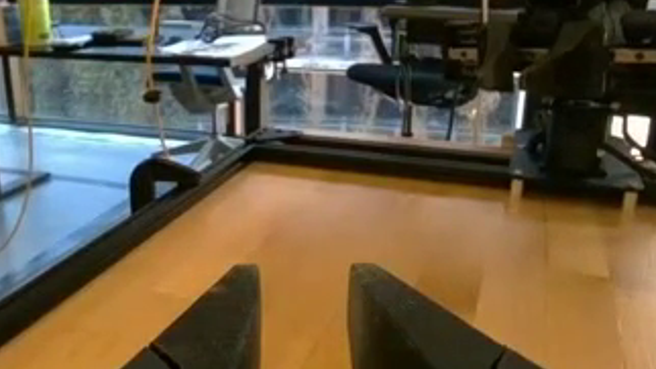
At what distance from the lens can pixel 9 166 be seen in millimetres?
3247

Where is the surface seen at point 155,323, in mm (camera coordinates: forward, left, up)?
(452, 121, -98)

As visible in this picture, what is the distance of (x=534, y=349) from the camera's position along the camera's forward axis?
454mm

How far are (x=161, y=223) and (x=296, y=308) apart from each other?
0.199 metres

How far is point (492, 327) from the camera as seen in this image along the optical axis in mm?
477

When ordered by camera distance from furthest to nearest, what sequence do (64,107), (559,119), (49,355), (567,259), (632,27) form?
(64,107), (559,119), (567,259), (632,27), (49,355)

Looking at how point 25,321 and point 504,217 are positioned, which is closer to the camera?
point 25,321

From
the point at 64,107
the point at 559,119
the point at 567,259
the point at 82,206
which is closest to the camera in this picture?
the point at 567,259

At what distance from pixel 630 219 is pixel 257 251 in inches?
14.55

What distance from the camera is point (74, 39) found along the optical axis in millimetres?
2224

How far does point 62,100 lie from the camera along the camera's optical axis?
3.557 meters

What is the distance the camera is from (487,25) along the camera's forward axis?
59.6 centimetres

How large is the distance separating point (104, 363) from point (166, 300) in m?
0.089

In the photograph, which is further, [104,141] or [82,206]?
[104,141]

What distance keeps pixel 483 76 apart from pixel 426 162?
209 mm

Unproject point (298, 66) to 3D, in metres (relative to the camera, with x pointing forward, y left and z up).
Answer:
(3.139, 0.148, 0.559)

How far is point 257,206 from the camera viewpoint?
67.9 centimetres

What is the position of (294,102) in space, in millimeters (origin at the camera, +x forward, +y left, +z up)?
(3196, 171, 392)

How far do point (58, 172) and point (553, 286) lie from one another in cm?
311.1

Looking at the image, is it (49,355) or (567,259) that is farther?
(567,259)

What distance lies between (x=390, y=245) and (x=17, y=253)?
2.149 m

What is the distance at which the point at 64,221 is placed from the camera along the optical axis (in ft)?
8.755

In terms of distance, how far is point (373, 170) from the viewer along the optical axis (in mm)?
798
